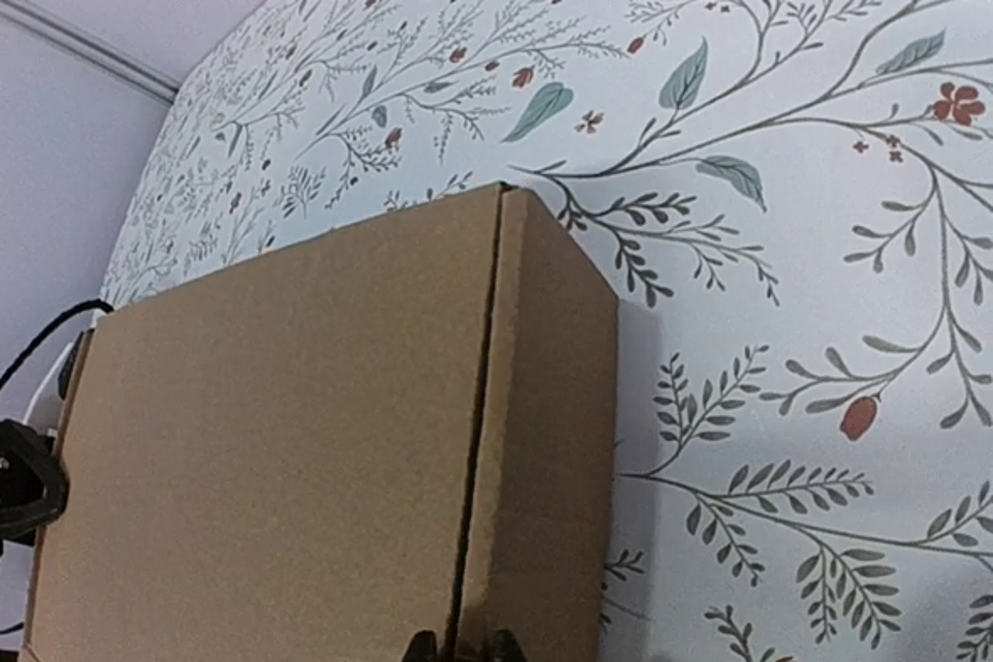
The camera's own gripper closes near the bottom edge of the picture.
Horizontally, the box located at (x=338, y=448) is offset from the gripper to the left.
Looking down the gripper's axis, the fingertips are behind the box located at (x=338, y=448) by 5.0 cm.
